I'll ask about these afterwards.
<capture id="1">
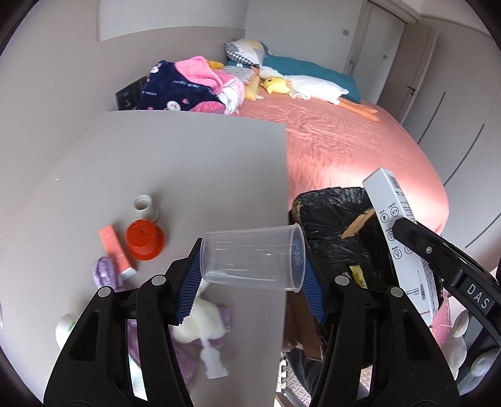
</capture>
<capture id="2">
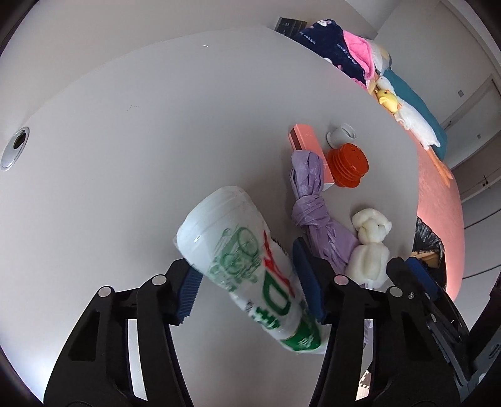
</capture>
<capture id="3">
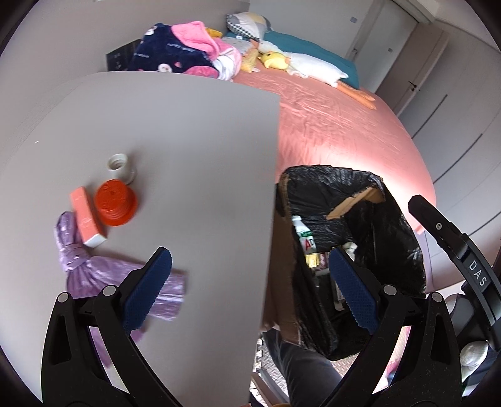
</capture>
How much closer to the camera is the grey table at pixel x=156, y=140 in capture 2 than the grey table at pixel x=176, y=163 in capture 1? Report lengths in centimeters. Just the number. 14.5
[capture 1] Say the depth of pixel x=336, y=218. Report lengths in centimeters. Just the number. 49.4
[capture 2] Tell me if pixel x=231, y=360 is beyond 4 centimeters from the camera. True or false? True.
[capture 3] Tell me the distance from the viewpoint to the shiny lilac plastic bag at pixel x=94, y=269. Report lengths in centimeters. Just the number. 11.8
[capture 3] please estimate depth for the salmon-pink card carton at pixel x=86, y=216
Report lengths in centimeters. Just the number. 13.7
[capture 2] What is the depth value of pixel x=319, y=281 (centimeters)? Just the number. 7.7
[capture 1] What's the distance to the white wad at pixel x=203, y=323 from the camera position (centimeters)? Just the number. 14.1
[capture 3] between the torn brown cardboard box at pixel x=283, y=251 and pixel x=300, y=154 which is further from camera pixel x=300, y=154
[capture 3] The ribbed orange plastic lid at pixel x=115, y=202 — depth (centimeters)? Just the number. 14.2
